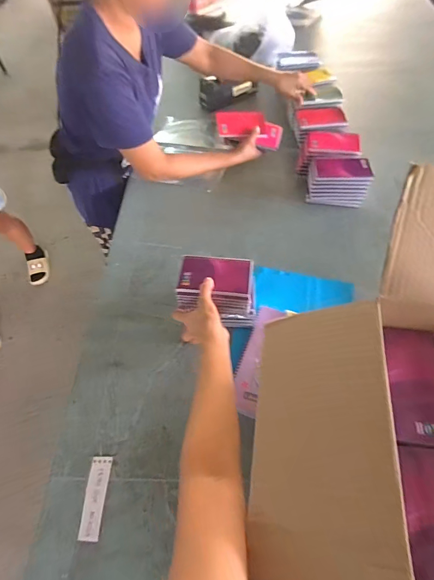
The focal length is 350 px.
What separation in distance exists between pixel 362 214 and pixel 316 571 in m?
0.76

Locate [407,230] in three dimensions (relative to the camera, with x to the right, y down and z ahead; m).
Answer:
(0.198, -0.062, 0.364)

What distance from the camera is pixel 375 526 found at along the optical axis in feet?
0.91

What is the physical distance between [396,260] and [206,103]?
3.605 feet

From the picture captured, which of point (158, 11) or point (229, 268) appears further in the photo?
point (158, 11)

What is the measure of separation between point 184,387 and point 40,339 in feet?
5.63

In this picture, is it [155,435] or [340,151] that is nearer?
[155,435]

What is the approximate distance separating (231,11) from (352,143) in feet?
4.65

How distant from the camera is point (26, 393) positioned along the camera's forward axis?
2002 millimetres

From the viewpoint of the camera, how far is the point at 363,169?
0.86m

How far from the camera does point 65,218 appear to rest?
2.51m

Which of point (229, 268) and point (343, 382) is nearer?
point (343, 382)

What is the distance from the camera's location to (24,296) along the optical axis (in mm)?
2017

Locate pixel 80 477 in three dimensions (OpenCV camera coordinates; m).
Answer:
(-0.227, 0.310, 0.578)

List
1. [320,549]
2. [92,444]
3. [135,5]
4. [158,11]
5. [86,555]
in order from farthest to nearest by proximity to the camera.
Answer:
1. [158,11]
2. [135,5]
3. [92,444]
4. [86,555]
5. [320,549]

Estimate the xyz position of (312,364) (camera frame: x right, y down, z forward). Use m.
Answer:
(0.104, 0.081, 0.382)

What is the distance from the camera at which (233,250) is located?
32.17 inches

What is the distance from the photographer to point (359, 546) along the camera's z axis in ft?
0.92

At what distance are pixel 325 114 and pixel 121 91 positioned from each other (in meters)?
0.60

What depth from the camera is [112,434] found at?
61.0 centimetres

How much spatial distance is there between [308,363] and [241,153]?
72.2cm

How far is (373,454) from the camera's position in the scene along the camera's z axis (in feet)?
1.01

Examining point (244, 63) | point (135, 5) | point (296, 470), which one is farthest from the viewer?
point (244, 63)
